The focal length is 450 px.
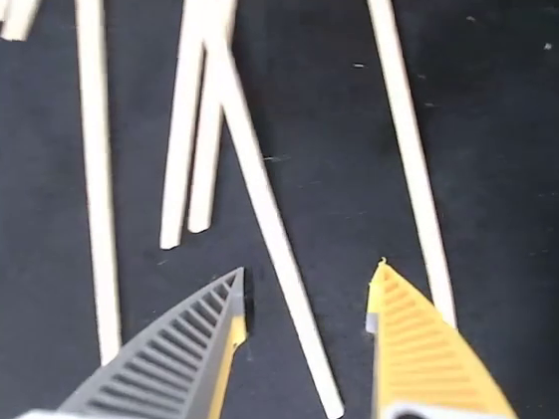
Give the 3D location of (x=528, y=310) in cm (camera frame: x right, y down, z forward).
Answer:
(8.8, 3.5, 16.2)

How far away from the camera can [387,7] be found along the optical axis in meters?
0.148

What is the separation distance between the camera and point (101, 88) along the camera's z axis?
174mm

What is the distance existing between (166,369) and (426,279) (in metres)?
0.109

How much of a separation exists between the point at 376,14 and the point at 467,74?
3.5 cm

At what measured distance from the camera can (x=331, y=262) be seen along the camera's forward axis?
0.173 meters

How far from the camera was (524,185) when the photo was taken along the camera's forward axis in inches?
6.01

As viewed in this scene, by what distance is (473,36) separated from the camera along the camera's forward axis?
0.145 meters

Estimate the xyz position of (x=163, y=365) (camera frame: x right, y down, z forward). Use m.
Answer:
(-0.023, 0.031, 0.089)

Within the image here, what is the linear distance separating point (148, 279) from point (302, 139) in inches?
3.45

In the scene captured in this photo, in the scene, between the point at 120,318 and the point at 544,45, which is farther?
the point at 120,318

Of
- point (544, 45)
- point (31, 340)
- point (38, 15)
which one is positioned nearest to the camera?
point (544, 45)

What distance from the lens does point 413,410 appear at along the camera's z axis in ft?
0.245

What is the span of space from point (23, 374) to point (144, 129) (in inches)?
5.44

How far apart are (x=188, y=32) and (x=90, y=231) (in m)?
0.091

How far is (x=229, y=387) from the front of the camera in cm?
19.5

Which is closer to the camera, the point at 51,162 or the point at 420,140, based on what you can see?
the point at 420,140

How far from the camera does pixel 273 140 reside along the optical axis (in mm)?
166

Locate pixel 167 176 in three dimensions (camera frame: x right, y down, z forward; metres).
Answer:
(-0.044, -0.013, 0.177)

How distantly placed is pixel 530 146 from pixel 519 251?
36 millimetres

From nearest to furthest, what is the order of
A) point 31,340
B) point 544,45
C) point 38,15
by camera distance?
point 544,45
point 38,15
point 31,340

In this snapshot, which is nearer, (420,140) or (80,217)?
(420,140)

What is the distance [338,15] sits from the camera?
0.152 metres
